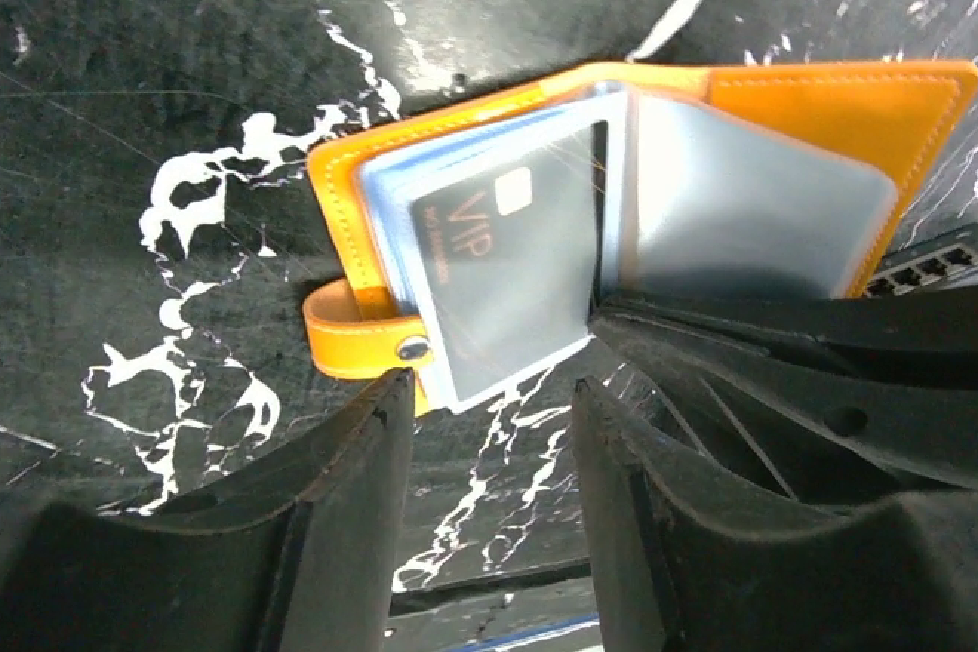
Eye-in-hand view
1. What is the forward (approach-axis) distance from the jaw tips to the card holder @ (870, 110)? Round it.
0.05m
2. Which direction, left or right, aligns the end effector with the card holder @ (870, 110)?
right
3. How far does the TCP still need to travel forward to reach the level of the dark VIP credit card? Round it.
0.04m
